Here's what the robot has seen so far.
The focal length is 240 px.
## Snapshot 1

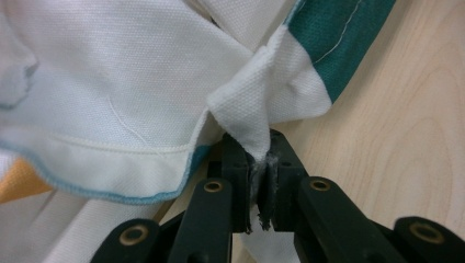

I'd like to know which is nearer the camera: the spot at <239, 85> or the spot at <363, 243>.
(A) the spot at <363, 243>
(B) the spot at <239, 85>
A
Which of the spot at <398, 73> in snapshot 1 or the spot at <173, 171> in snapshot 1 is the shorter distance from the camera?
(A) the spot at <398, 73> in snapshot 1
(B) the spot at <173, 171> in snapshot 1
B
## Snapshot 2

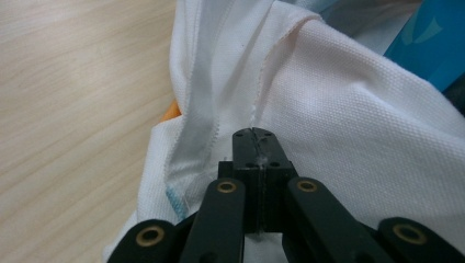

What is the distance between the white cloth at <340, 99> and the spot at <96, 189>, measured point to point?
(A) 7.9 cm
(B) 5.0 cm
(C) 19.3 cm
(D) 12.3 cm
D
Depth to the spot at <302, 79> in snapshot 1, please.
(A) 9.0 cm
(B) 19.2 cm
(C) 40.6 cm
A
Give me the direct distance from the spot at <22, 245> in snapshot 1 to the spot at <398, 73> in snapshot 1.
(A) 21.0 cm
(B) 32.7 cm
A
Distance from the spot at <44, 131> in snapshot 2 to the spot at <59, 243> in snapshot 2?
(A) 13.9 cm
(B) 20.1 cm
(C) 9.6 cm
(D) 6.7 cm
D
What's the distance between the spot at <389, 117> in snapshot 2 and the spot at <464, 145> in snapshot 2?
2.1 cm.
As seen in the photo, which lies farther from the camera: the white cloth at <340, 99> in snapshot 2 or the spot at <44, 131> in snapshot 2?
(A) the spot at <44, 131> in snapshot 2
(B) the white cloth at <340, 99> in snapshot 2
A
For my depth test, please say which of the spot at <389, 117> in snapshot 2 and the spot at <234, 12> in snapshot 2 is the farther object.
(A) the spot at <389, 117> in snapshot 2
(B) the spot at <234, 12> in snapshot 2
B
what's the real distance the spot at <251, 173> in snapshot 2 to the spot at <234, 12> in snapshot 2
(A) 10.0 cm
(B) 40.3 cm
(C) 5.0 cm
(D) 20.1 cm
A
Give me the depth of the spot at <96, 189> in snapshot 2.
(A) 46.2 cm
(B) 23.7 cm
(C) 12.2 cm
C
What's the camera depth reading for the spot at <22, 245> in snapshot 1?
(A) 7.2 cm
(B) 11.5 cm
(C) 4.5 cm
B
